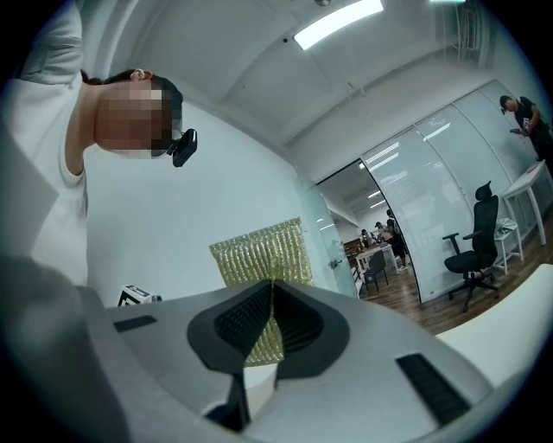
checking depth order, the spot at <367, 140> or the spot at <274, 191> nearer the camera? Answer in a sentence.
Of the spot at <367, 140> and the spot at <274, 191>, the one in front from the camera's view is the spot at <274, 191>.
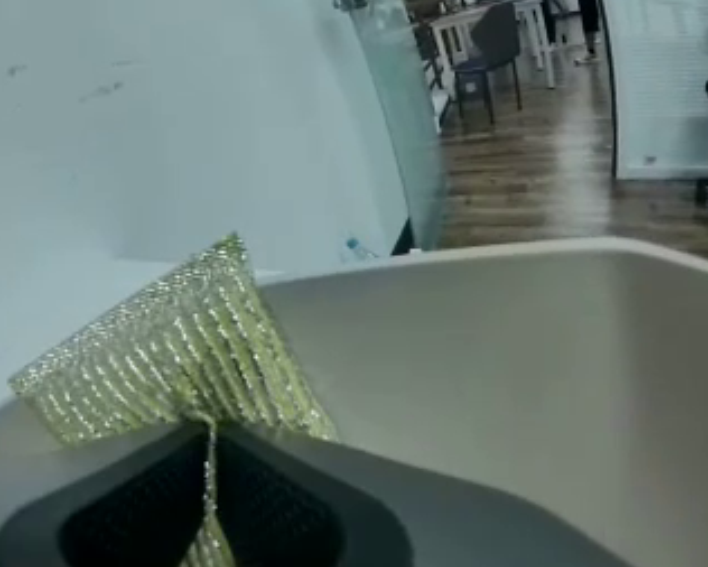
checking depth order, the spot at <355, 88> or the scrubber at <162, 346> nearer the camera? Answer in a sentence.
Of the spot at <355, 88> and the scrubber at <162, 346>, the one in front from the camera's view is the scrubber at <162, 346>.
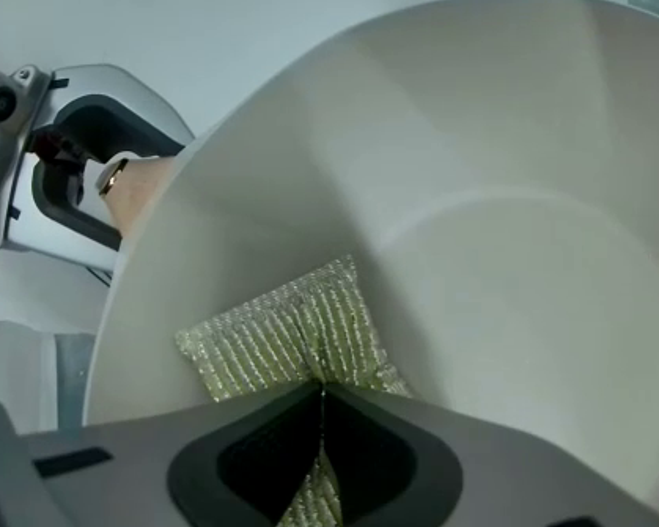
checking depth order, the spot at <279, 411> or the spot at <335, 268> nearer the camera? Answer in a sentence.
Of the spot at <279, 411> and the spot at <335, 268>, the one in front from the camera's view is the spot at <279, 411>.
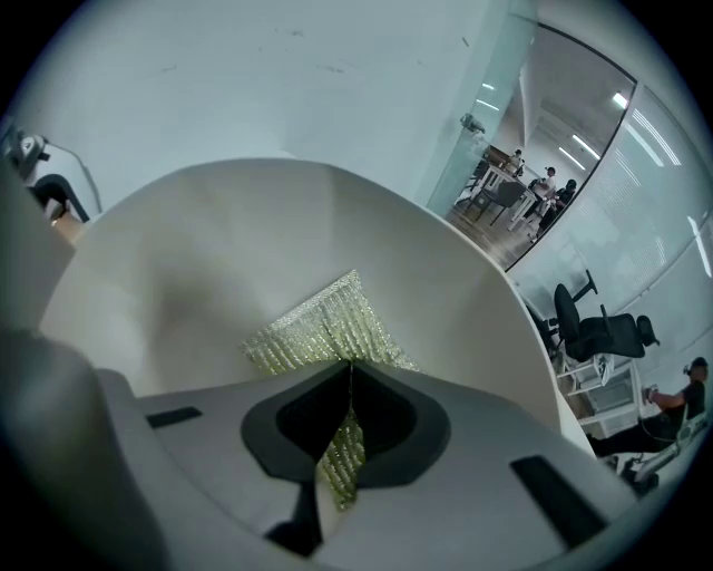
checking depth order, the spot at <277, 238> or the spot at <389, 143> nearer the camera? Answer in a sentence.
Of the spot at <277, 238> and the spot at <389, 143>, the one in front from the camera's view is the spot at <277, 238>.
